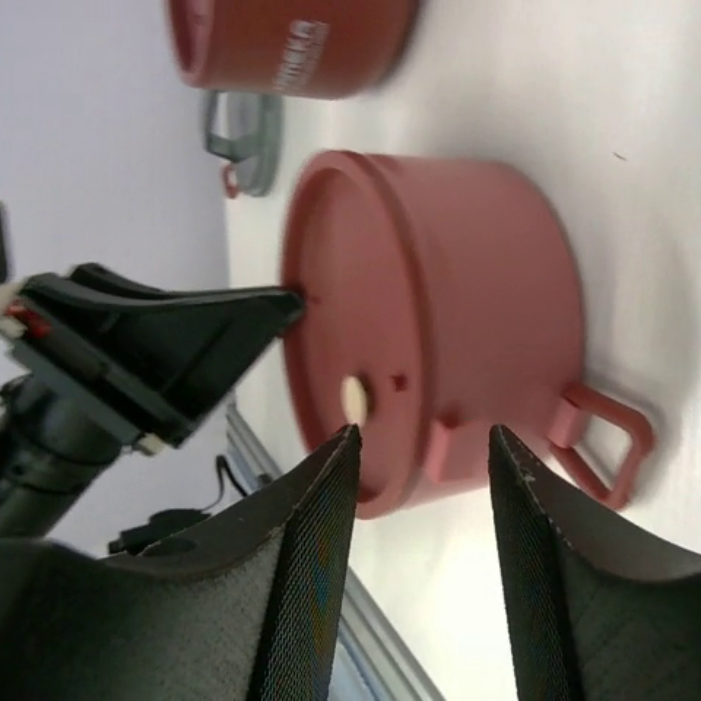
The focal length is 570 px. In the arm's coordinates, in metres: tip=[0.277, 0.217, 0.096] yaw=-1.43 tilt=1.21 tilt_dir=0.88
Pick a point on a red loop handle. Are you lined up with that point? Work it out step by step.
Red loop handle: at (583, 397)
Going straight down, the gripper lands at: (626, 405)
Error right in the image ≈ -0.017 m
Error up in the image ≈ 0.000 m
Image right, in the arm's axes = (cos(yaw), sin(yaw)) = (cos(-1.43), sin(-1.43)) = (0.140, -0.990)
Image up, in the arm's axes = (-sin(yaw), cos(yaw)) = (0.990, 0.140)
Move = error right × image right + error up × image up = -0.017 × (0.140, -0.990) + 0.000 × (0.990, 0.140) = (-0.002, 0.017) m
Goal = tip + move = (0.277, 0.217) + (-0.002, 0.017) = (0.275, 0.234) m
Length of the move = √((-0.002)² + 0.017²) = 0.017 m
Lined up (within 0.02 m)? 0.017 < 0.02, so yes
